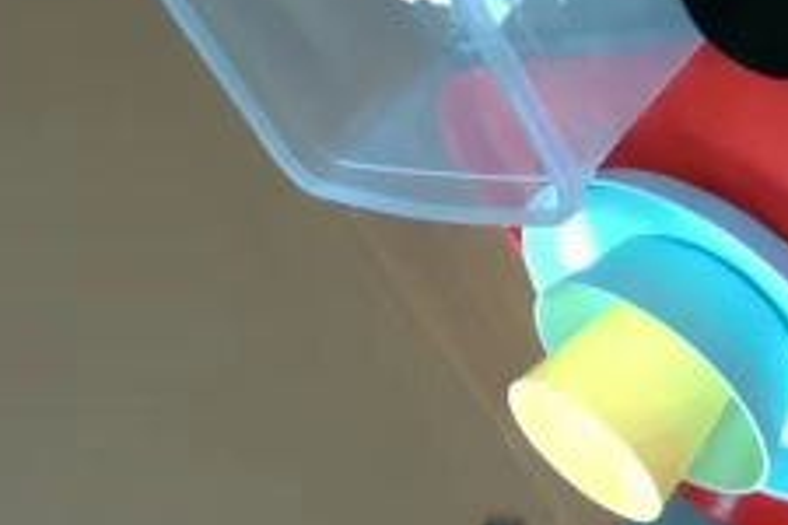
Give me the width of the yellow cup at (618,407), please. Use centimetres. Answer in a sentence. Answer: The yellow cup at (618,407) measures 7.8 centimetres across.
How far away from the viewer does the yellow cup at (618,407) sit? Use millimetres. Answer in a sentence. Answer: The distance from the camera to the yellow cup at (618,407) is 430 millimetres.
